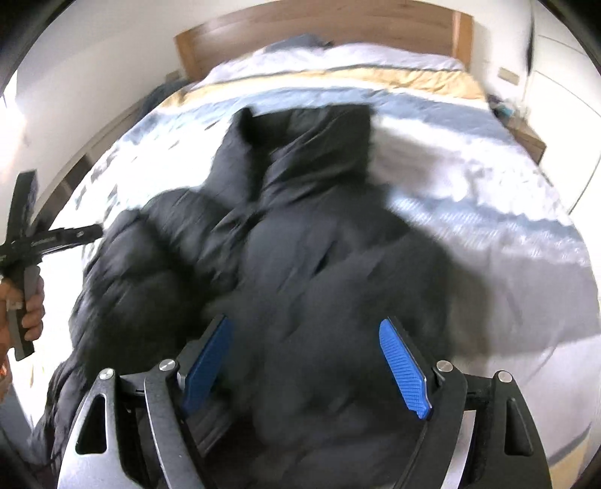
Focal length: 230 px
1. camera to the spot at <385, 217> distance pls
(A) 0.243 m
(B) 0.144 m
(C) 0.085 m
A
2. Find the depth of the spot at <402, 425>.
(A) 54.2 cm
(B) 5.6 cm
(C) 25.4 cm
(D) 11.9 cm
D
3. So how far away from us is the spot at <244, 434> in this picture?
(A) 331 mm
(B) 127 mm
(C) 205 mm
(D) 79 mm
B
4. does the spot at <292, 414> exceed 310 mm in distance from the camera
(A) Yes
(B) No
B
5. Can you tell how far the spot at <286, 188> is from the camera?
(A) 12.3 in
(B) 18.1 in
A
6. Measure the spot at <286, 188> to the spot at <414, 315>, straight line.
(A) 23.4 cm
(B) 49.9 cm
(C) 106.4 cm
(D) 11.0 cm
A
